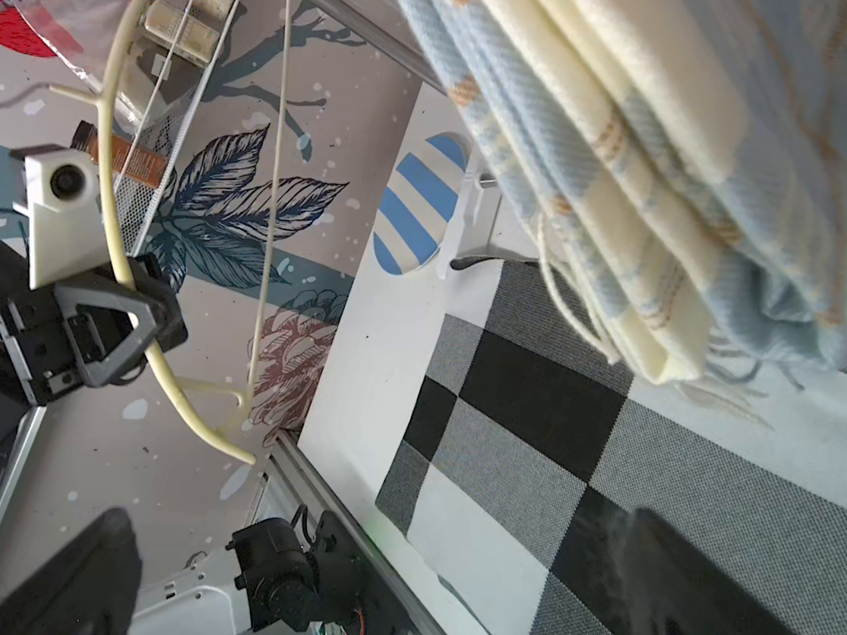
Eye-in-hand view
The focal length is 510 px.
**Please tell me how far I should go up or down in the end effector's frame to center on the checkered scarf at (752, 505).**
Down: 19.5 cm.

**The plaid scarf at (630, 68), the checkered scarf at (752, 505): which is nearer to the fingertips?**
The plaid scarf.

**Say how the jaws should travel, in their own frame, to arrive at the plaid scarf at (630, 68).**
Right: 6.8 cm / up: 6.5 cm / forward: 8.3 cm.

